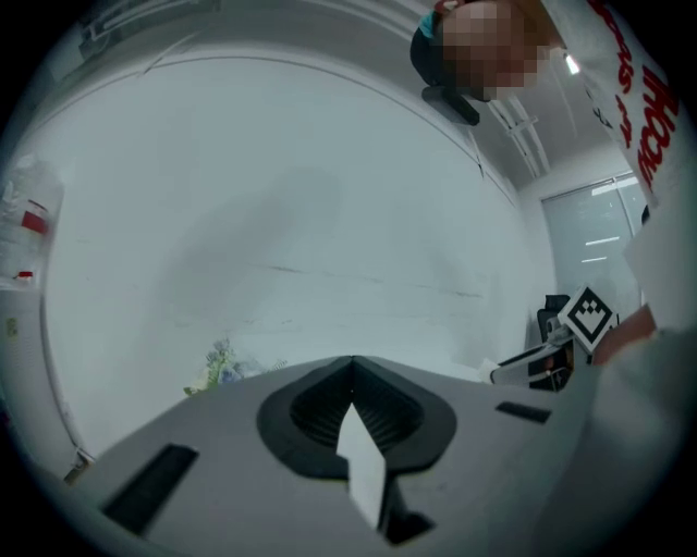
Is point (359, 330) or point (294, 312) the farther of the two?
point (359, 330)

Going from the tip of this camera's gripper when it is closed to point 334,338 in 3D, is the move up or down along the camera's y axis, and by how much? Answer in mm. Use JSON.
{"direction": "down", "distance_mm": 92}

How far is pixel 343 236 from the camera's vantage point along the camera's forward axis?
0.397m

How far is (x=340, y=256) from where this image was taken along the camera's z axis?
1.294ft

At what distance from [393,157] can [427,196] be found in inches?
7.19

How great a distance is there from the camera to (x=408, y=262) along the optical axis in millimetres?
476

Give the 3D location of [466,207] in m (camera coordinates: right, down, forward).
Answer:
(0.556, -0.338, 0.632)

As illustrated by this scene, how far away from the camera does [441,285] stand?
1.746 feet

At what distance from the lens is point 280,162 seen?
0.334 m

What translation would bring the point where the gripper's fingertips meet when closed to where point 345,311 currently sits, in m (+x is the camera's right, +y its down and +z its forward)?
(-0.011, 0.026, 0.290)

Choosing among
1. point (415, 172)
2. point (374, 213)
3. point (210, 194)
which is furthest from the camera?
point (415, 172)

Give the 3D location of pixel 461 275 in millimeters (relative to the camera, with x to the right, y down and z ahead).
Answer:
(455, -15, 581)

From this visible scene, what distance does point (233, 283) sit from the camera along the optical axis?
0.994ft

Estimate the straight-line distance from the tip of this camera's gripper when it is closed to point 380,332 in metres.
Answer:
0.350

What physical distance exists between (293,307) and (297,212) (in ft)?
0.708

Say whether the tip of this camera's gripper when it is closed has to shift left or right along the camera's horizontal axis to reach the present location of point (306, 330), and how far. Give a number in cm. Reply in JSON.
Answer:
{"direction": "left", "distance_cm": 10.1}

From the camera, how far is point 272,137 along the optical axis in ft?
1.060

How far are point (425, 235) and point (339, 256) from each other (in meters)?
0.315

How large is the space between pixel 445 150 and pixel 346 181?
64.8 cm

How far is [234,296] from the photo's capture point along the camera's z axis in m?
0.303

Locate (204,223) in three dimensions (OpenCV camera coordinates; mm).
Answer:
(-300, -118, 272)

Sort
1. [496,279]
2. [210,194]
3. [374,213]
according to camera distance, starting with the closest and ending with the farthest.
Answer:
[210,194] → [374,213] → [496,279]

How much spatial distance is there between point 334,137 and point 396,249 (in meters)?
0.379

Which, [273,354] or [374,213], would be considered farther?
[374,213]

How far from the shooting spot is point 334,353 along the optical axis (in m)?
0.388

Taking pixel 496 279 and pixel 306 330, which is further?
pixel 496 279

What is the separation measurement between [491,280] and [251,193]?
3.438 feet
